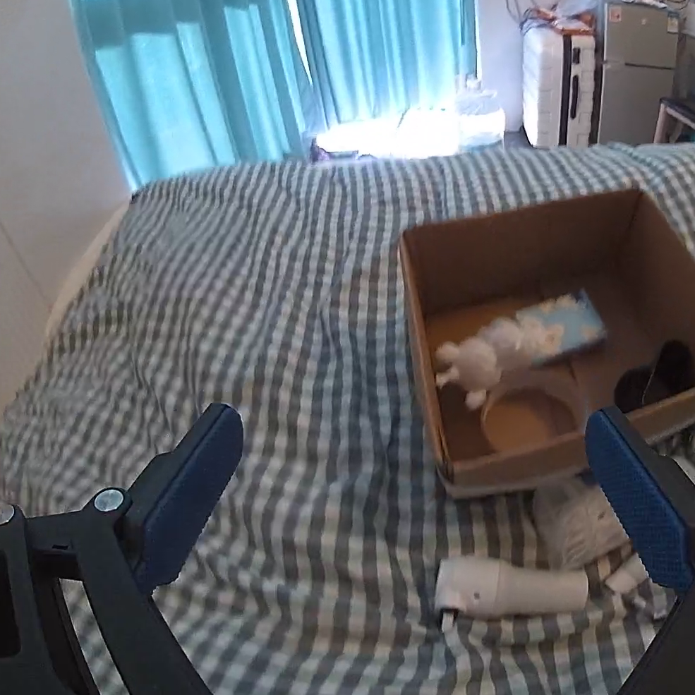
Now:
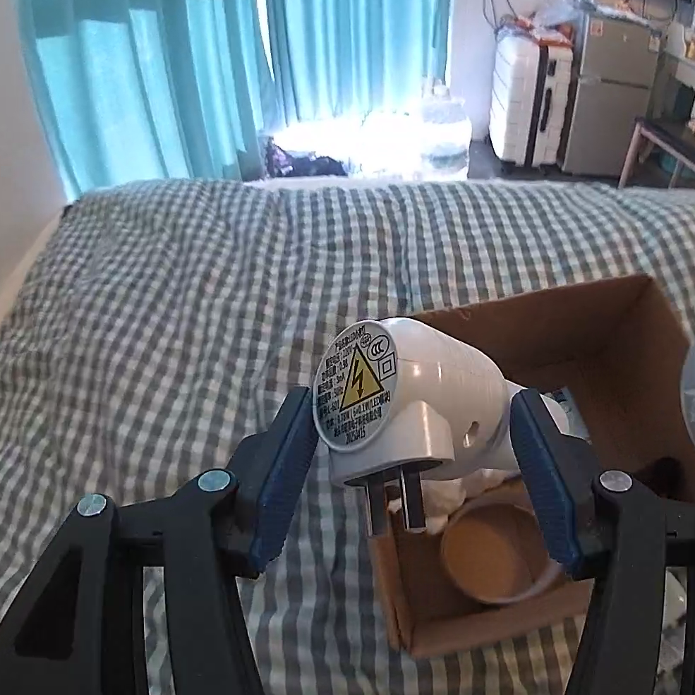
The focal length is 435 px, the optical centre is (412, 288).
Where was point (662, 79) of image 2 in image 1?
[684, 60]
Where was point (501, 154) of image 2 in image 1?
[535, 143]
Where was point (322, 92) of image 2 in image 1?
[360, 94]
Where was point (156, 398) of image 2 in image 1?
[235, 321]
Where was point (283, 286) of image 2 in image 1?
[342, 235]
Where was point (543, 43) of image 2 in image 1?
[566, 32]
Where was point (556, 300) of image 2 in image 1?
[565, 211]
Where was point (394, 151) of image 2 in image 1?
[433, 144]
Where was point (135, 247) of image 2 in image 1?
[207, 214]
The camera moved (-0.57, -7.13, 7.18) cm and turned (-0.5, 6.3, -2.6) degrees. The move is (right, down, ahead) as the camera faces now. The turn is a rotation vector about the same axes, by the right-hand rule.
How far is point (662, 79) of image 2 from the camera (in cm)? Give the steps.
In image 1: (684, 60)
Lens distortion: too large to triangulate
Depth ≈ 179.9 cm
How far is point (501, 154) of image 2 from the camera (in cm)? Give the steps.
In image 1: (535, 143)
Lens distortion: too large to triangulate
Depth ≈ 192.9 cm
